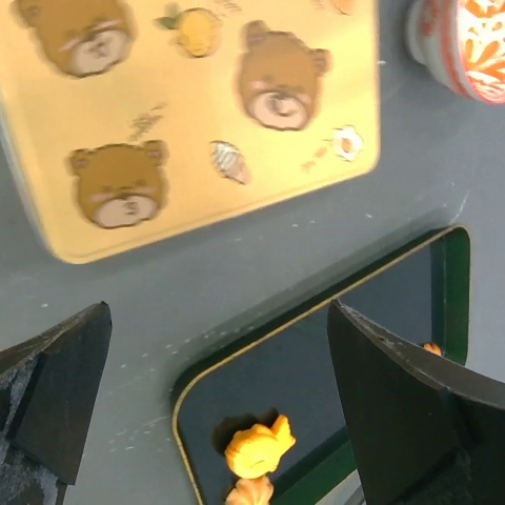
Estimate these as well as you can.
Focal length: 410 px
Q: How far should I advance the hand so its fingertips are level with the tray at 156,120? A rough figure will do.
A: Still 7 centimeters.
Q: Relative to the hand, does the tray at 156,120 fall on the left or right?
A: Left, that's it.
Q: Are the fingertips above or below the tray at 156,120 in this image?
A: The fingertips appear below the tray at 156,120 in the image.
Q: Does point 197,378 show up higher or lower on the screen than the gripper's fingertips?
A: In the shot, point 197,378 appears lower than the gripper's fingertips.
